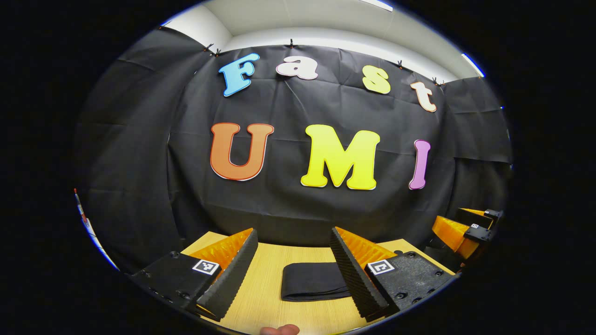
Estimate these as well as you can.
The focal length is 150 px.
### How far off is the spot at pixel [246, 199] from the spot at pixel [406, 168]?
1. 981mm
2. 668mm
2. 668mm

### What depth does the camera see the spot at pixel [332, 102] at?
1. 1517mm
2. 518mm
3. 887mm
2. 518mm

### Report the depth value at the spot at pixel [406, 168].
1. 318mm
2. 788mm
3. 1242mm
4. 500mm
4. 500mm

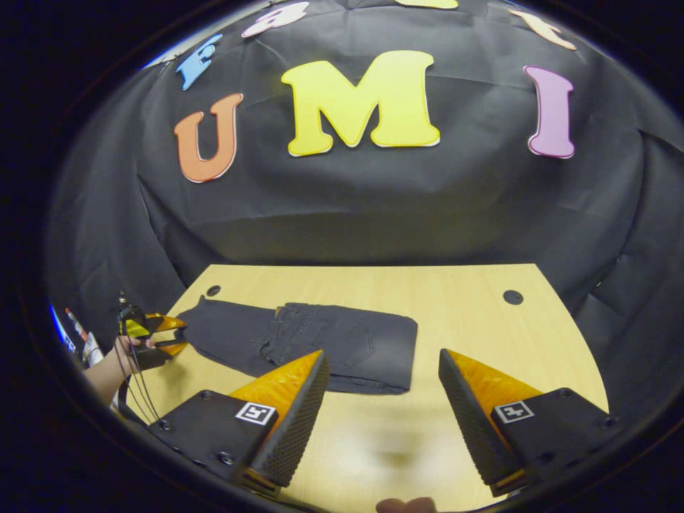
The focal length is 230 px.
### How far off is the dark jeans at [325, 342] from the wooden table at [467, 320]?
1. 291mm
2. 479mm
1. 291mm

### What depth does the camera see the dark jeans at [325, 342] at?
1. 1244mm
2. 689mm
3. 381mm
3. 381mm

### Report the depth value at the wooden table at [467, 320].
1. 402mm
2. 275mm
3. 187mm
4. 128mm
1. 402mm

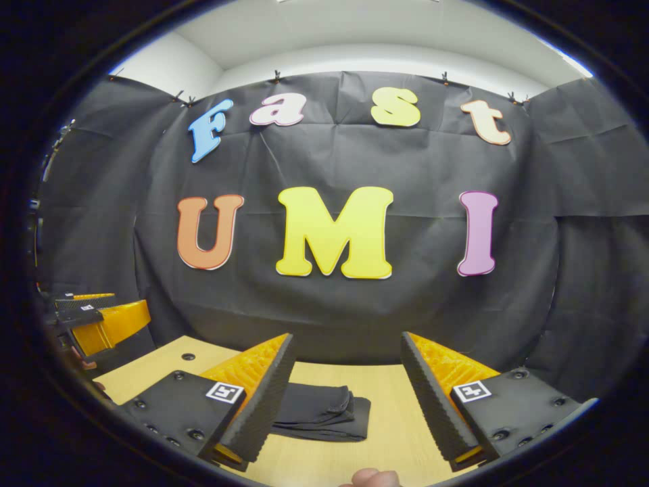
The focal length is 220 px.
### How far off is the spot at pixel [353, 212] from the black cloth wall at [346, 305]?
1. 306mm
2. 176mm
3. 101mm
1. 306mm

### What depth does the camera see the black cloth wall at [346, 305] at?
1. 2152mm
2. 597mm
3. 1133mm
2. 597mm

### Report the depth value at the spot at pixel [323, 236].
1. 622mm
2. 1088mm
1. 622mm

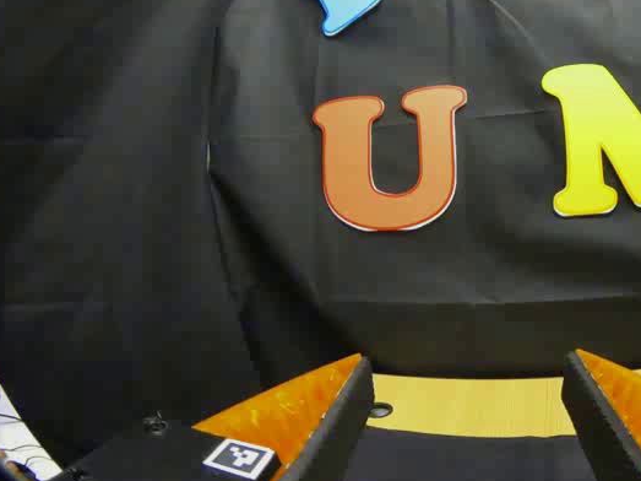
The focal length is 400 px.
### How far off is the black jeans at [476, 470] from the wooden table at [476, 406]?
1. 182mm
2. 100mm
3. 600mm
4. 331mm
1. 182mm

### What depth does the camera see the wooden table at [476, 406] at?
1. 550mm
2. 1157mm
3. 125mm
4. 262mm
1. 550mm

### Report the depth value at the spot at pixel [484, 365].
1. 650mm
2. 333mm
1. 650mm

